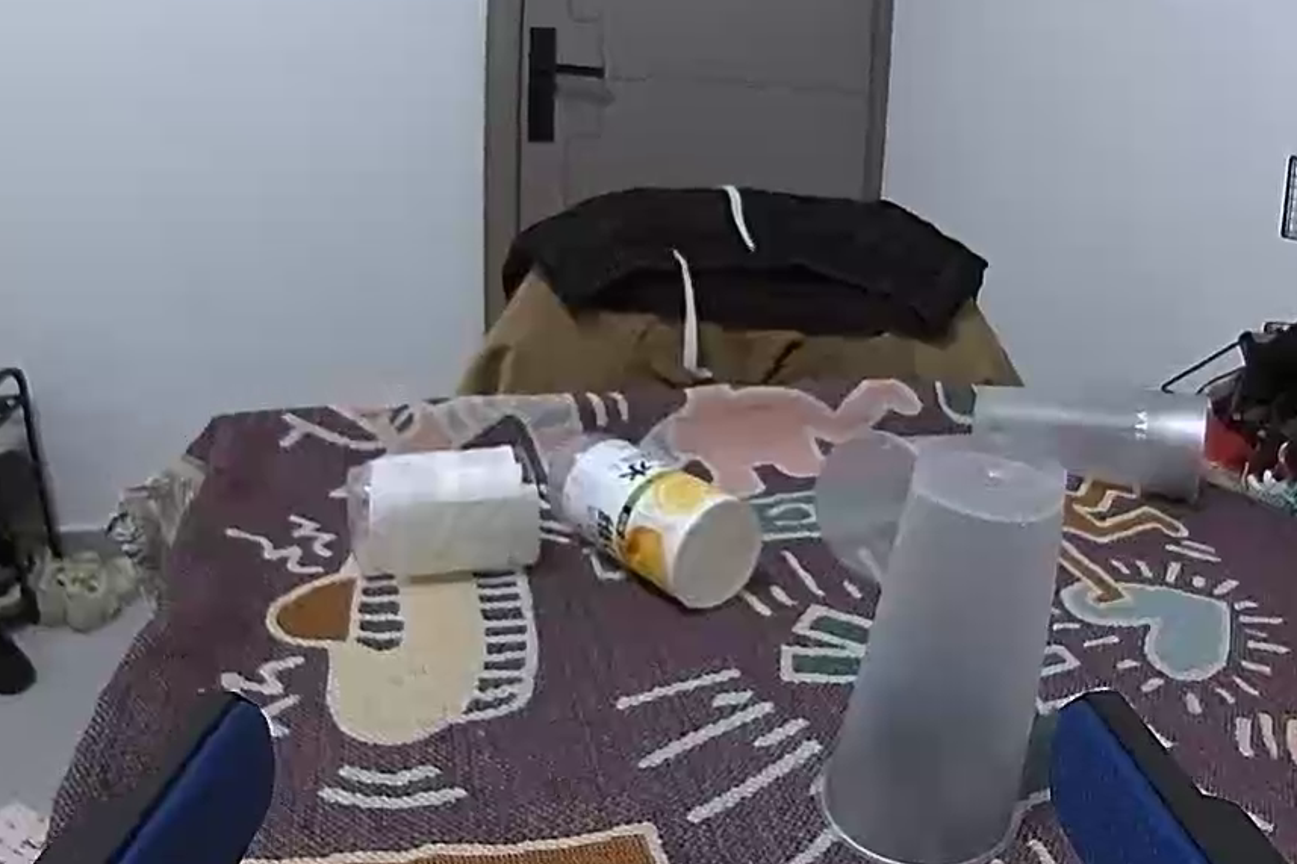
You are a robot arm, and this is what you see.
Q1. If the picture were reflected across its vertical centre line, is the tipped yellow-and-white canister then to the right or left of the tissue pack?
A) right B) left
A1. B)

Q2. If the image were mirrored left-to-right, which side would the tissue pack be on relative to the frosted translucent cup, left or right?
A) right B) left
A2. A)

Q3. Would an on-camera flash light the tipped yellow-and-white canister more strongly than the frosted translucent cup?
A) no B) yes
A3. A)

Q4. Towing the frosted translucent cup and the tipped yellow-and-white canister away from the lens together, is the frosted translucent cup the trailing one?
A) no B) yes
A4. B)

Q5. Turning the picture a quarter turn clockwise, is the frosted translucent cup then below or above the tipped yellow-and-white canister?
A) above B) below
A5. B)

